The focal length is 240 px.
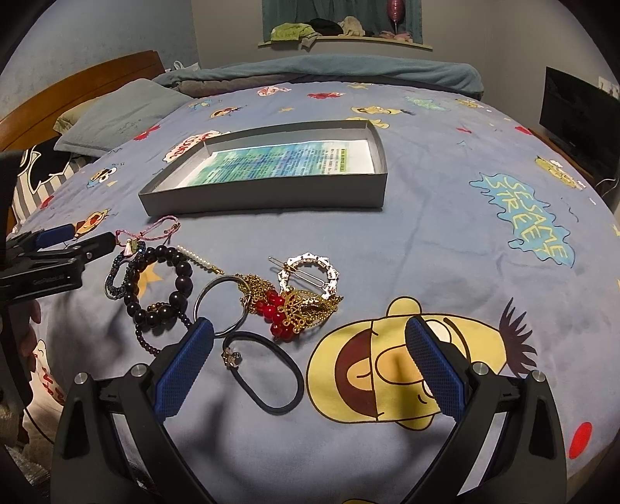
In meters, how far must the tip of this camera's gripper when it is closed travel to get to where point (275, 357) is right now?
0.035

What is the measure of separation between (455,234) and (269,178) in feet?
0.568

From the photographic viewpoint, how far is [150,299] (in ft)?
0.595

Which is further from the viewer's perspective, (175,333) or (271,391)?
(175,333)

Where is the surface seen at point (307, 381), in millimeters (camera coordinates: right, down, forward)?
(0, 74, 125)

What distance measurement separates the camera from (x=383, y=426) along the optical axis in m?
0.105

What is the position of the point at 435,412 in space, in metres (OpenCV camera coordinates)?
(0.076, 0.093, 0.102)

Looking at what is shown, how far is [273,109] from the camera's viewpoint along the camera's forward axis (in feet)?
1.928

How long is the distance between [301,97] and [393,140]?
1.647 feet

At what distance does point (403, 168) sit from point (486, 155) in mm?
200

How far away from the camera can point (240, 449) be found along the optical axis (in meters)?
0.103

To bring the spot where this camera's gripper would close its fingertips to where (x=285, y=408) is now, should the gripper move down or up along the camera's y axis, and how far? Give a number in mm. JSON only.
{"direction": "down", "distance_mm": 54}

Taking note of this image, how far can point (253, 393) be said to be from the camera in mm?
127

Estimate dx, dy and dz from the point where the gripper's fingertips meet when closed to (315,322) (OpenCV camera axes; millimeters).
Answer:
(4, 5, 10)

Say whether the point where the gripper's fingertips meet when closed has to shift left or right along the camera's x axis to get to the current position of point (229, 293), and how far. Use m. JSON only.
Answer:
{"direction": "left", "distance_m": 0.058}

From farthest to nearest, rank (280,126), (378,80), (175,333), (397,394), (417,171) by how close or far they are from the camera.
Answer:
(378,80)
(280,126)
(417,171)
(175,333)
(397,394)

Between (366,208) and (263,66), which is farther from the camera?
(263,66)

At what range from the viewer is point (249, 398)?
0.410 ft

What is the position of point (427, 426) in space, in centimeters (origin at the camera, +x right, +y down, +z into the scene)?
(7.0, 10.0, 9.8)

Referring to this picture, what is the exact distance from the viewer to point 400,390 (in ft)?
0.373

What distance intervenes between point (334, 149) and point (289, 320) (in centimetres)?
27.2

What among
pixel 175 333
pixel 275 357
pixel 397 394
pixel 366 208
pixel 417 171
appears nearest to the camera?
pixel 397 394

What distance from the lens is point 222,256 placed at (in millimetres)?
194

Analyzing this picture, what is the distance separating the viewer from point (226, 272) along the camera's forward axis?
0.594 ft

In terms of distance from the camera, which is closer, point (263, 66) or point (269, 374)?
point (269, 374)

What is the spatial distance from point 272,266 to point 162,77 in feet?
5.307

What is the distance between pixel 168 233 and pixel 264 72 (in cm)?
112.8
